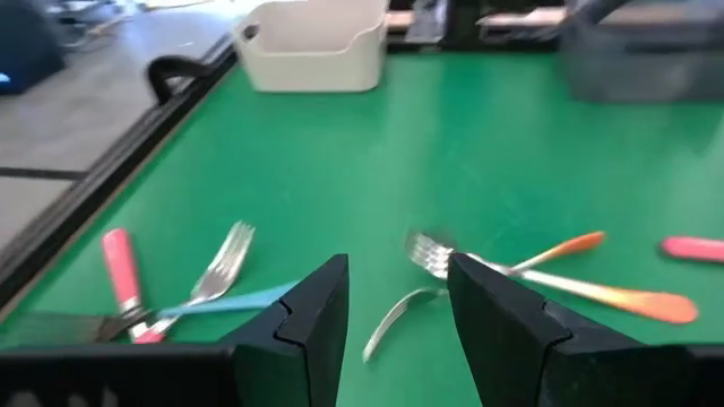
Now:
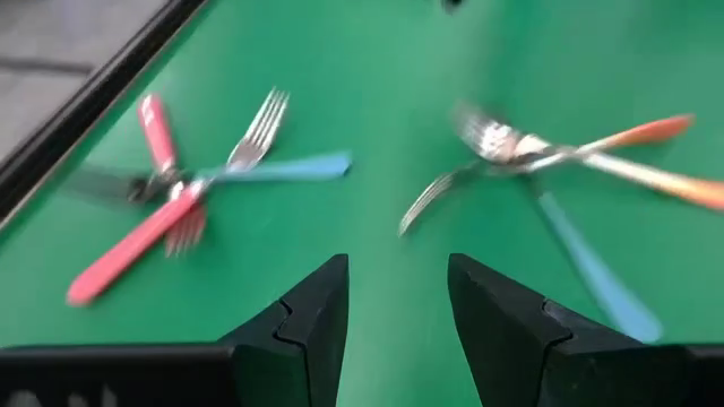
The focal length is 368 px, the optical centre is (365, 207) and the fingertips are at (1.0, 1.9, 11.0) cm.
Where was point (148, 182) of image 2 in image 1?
[110, 323]
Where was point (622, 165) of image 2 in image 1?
[556, 279]
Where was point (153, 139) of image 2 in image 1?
[117, 276]
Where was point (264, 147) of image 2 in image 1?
[230, 277]
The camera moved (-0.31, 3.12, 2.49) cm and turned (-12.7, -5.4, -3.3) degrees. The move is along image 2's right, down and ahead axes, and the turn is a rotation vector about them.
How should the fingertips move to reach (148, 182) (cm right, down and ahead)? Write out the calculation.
Same point in image 1: (110, 323)
Lens distortion: small
Without the rotation = (110, 323) rotated by (12.7, 5.4, 3.3) degrees = (163, 222)
Disparity in y = 222 - 182 = 40 px
Pixels from centre = 222 - 207 = 15 px
Depth = (focal length · move down - pixels from centre · move ahead) / disparity = (368 · 3.12 - 15 · 2.49) / 40 = (1148.16 - 37.35) / 40 = 1110.81 / 40 = 27.8 cm
Right of the camera ≈ -16.6 cm
Down from the camera ≈ -1.9 cm
Offset = (right, down, depth) - fingertips = (-16.6, -1.9, 27.8) - (1.0, 1.9, 11.0) = (-17.6, -3.8, 16.8) cm
Between the fingers? no
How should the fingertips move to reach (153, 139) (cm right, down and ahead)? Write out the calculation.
Same point in image 1: (117, 276)
Lens distortion: small
Without the rotation = (117, 276) rotated by (12.7, 5.4, 3.3) degrees = (166, 180)
Disparity in y = 180 - 139 = 41 px
Pixels from centre = 180 - 207 = -27 px
Depth = (focal length · move down - pixels from centre · move ahead) / disparity = (368 · 3.12 - (-27) · 2.49) / 41 = (1148.16 - (-67.23)) / 41 = 1215.39 / 41 = 29.6 cm
Right of the camera ≈ -17.3 cm
Down from the camera ≈ -5.5 cm
Offset = (right, down, depth) - fingertips = (-17.3, -5.5, 29.6) - (1.0, 1.9, 11.0) = (-18.3, -7.4, 18.6) cm
Between the fingers? no
